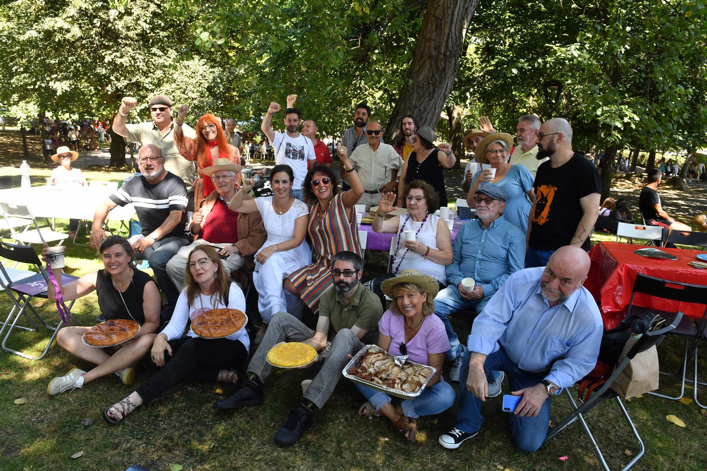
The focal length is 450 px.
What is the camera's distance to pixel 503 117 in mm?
18547

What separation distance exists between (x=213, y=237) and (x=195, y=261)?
131cm

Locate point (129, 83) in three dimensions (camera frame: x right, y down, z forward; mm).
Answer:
(-7903, -5385, 15836)

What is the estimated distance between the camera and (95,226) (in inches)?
187

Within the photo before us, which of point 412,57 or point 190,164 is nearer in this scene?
point 190,164

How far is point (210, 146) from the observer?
18.8 feet

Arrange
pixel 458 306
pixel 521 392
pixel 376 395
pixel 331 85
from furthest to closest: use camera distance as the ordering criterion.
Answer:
pixel 331 85 → pixel 458 306 → pixel 376 395 → pixel 521 392

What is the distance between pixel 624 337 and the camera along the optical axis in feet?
9.35

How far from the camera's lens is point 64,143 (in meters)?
28.7

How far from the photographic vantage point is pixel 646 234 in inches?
242

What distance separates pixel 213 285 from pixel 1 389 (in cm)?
183

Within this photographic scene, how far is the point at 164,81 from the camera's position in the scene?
1592cm

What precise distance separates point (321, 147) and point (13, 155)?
2355 cm

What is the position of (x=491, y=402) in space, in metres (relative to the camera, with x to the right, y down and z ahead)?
(1.11, 1.34, 3.61)

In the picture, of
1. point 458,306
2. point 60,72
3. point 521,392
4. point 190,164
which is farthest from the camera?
point 60,72

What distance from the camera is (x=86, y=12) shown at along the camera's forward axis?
15.0m

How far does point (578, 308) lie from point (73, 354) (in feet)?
13.6

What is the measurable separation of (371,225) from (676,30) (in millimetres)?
6141

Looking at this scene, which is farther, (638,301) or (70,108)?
(70,108)

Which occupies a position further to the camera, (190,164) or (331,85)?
(331,85)

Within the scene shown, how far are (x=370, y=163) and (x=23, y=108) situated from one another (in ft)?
52.2

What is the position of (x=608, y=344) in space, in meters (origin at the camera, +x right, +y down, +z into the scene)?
(1.67, 0.71, 2.93)

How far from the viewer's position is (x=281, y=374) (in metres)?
3.95
